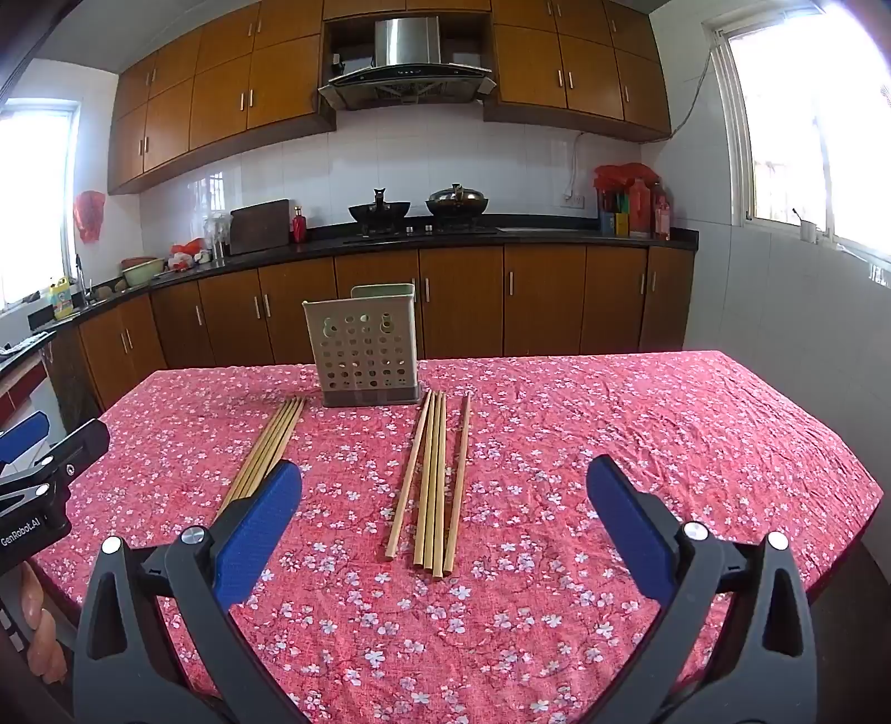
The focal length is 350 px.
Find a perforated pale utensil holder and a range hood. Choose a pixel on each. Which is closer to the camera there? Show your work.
Perforated pale utensil holder: pixel (363, 338), depth ≈ 40.4 cm
Range hood: pixel (410, 71), depth ≈ 120.0 cm
Compare the depths: 40.4 < 120.0
Answer: perforated pale utensil holder
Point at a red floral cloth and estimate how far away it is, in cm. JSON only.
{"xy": [539, 614], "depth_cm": 17.9}
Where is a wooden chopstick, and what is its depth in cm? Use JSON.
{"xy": [422, 418], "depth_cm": 40.3}
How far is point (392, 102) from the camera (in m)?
1.57
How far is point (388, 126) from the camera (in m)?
1.68
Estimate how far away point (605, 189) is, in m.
1.79
